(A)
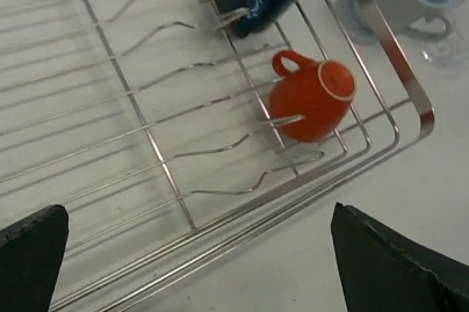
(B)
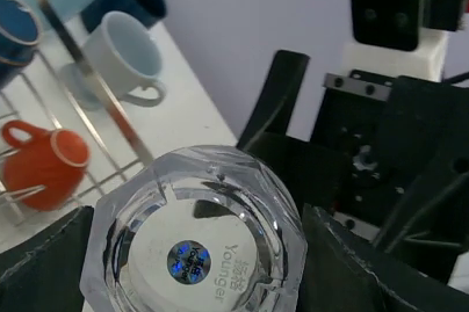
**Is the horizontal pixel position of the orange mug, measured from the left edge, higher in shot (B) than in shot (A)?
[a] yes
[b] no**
b

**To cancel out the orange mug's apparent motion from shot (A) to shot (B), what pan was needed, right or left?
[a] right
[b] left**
b

